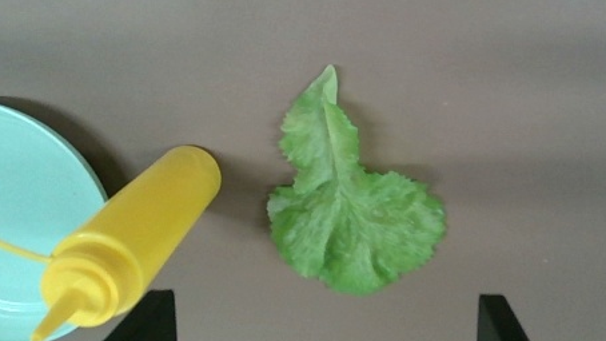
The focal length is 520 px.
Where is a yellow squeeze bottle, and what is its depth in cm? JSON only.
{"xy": [104, 265], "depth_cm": 23.4}
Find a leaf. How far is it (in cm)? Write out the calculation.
Pixel: (354, 228)
Edges: (282, 129), (399, 276)
Size in the image = √((399 - 282)² + (276 - 129)²) = 188 px
Real size ≈ 14.3 cm
Distance from the camera = focal length · real size / size in the image = 520 · 14.3 / 188 = 39.6 cm
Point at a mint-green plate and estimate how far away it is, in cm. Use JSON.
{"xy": [24, 189], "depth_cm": 38.1}
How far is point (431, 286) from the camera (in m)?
0.397
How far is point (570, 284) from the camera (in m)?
0.391
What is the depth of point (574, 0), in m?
0.339
